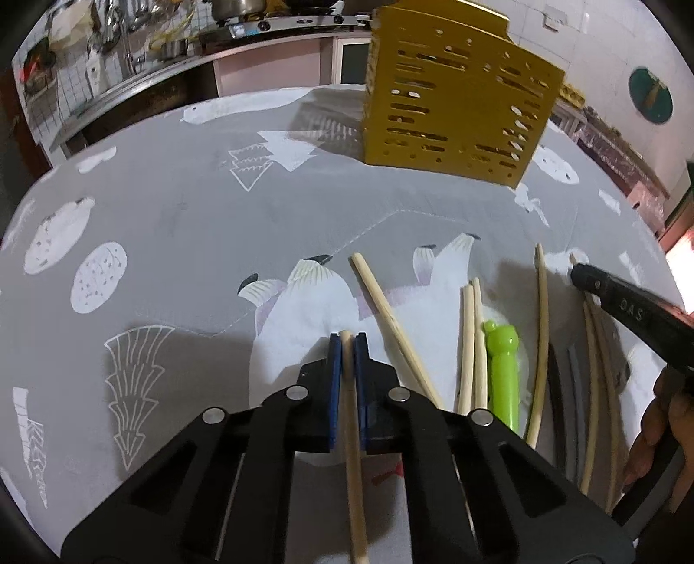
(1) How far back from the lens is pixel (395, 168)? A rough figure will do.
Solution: Approx. 20 centimetres
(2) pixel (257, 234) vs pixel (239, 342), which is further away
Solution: Pixel (257, 234)
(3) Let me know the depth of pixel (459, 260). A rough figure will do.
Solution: Approx. 16 centimetres
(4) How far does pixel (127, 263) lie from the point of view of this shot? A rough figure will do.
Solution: Approx. 14 centimetres
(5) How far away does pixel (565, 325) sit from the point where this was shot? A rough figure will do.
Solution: Approx. 14 centimetres
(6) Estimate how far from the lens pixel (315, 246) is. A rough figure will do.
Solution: Approx. 16 centimetres
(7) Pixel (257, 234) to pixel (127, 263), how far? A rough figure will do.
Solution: Approx. 10 centimetres
